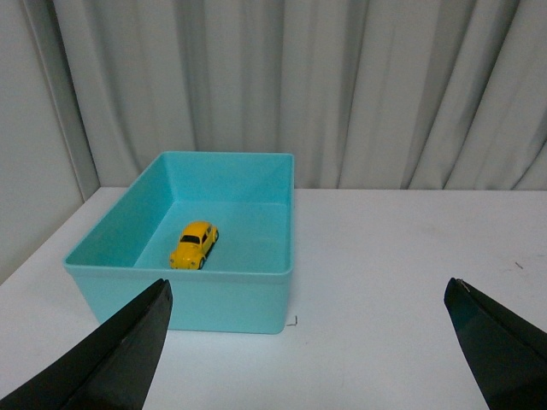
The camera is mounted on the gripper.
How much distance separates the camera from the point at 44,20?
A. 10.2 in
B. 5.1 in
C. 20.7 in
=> C
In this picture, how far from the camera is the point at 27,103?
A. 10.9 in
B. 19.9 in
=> B
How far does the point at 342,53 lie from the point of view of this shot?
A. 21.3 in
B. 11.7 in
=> A
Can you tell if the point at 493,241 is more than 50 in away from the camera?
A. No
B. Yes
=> A
